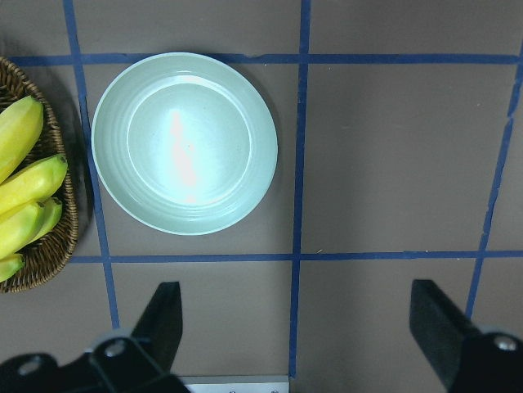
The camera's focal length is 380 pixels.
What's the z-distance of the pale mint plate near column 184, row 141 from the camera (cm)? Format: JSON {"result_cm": 42.5}
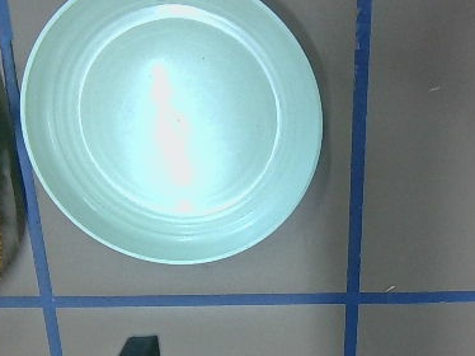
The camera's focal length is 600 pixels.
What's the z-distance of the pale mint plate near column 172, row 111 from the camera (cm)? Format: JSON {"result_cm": 40.6}
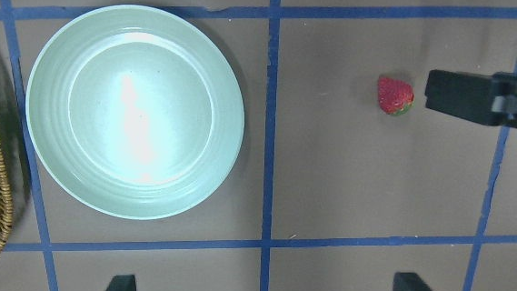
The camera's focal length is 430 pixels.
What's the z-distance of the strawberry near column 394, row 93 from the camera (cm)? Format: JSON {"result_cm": 38.8}
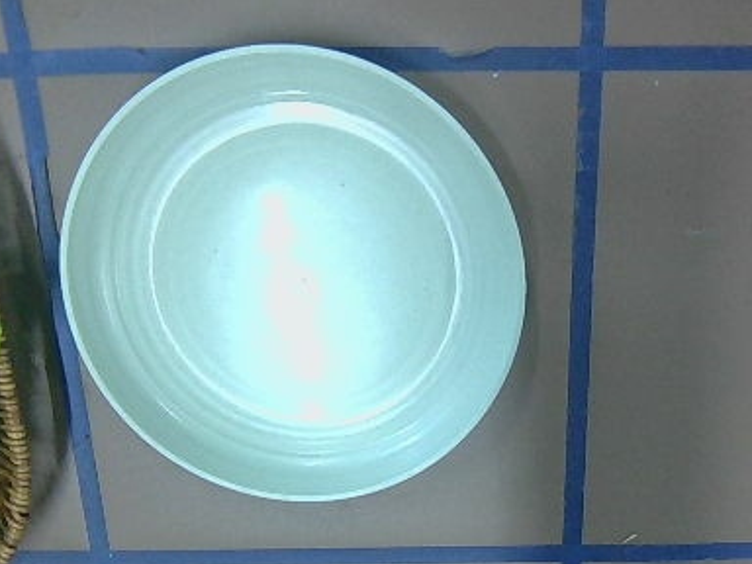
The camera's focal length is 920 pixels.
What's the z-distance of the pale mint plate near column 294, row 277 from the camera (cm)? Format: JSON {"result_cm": 40.8}
